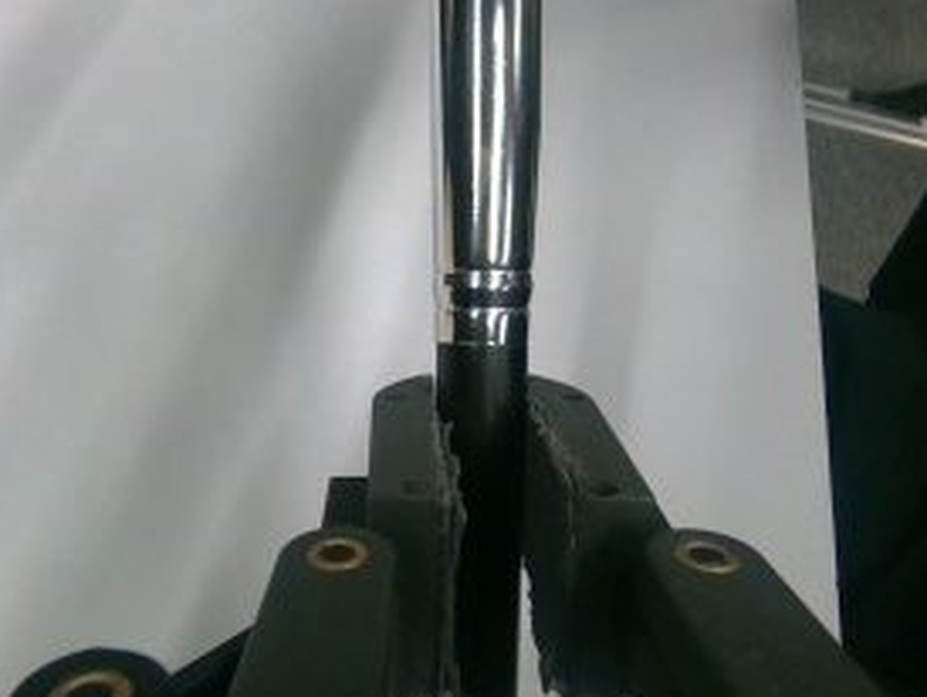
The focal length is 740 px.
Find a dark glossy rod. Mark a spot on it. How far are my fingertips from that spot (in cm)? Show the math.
Where the fingertips would meet: at (475, 441), depth ~ 11.4 cm
Dark glossy rod: at (478, 89), depth ~ 7.8 cm
Ahead = object depth - fingertip depth = 7.8 - 11.4 = -3.6 cm
Right of the fingertips ~ -0.3 cm
Down from the fingertips ~ -4.0 cm
Straight-line distance = sqrt(ahead**2 + right**2 + down**2) = sqrt((-3.6)**2 + (-0.3)**2 + (-4.0)**2) = 5.4 cm
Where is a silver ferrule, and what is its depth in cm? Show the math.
Pixel: (478, 282)
Edge pixels: (438, 165), (536, 165)
Apparent size = 536 - 438 = 98 px
Physical size ~ 1.1 cm
Depth = focal length * physical size / apparent size = 740 * 1.1 / 98 = 8.3 cm
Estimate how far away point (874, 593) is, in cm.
25.6
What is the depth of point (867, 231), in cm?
113.2
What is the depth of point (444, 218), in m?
0.08
